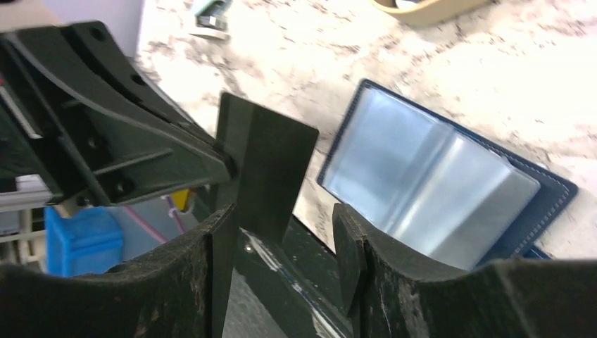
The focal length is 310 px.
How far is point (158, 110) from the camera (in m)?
0.172
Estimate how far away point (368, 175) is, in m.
0.245
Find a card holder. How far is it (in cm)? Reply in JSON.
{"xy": [548, 193], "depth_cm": 17.1}
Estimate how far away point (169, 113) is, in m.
0.174
